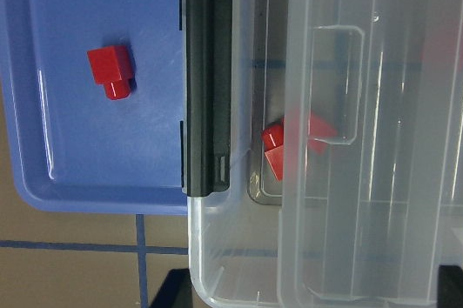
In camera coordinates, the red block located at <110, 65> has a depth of 17 inches.
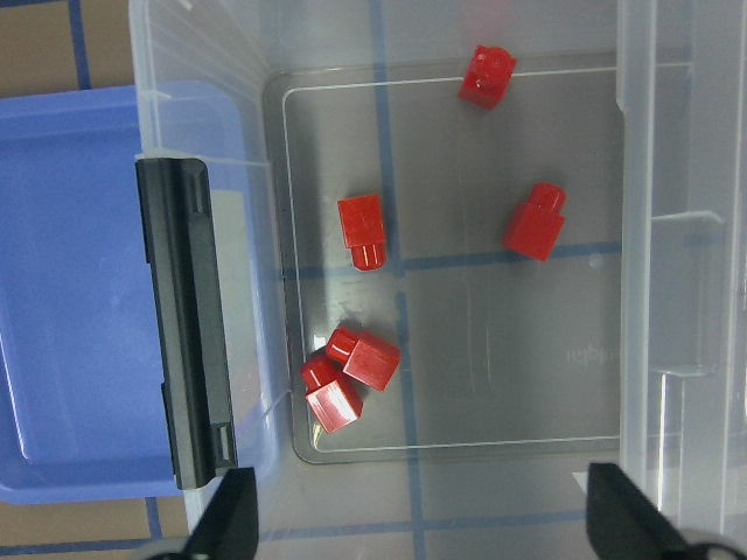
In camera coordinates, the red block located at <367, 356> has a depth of 17 inches.
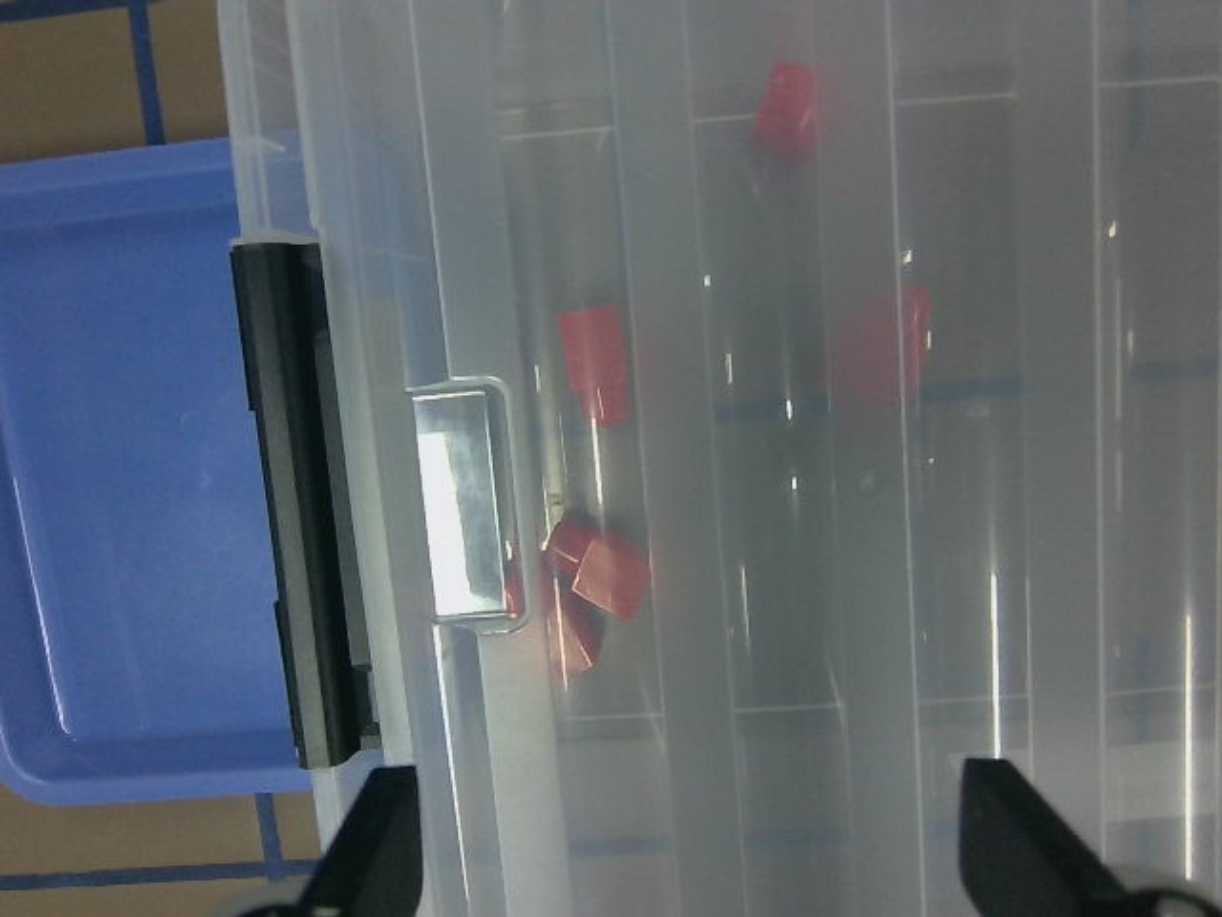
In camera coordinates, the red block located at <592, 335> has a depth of 17 inches.
